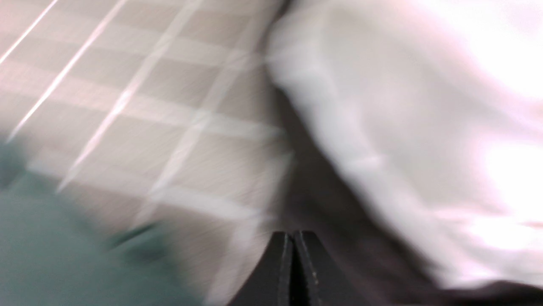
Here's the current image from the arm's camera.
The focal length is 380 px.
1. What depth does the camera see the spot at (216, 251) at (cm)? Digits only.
15.4
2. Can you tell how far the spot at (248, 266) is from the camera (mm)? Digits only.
150
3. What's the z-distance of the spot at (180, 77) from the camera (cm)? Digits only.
20.5
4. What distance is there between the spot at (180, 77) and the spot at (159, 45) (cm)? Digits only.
3.1
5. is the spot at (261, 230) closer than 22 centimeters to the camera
Yes.
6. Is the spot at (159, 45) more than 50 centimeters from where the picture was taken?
No.
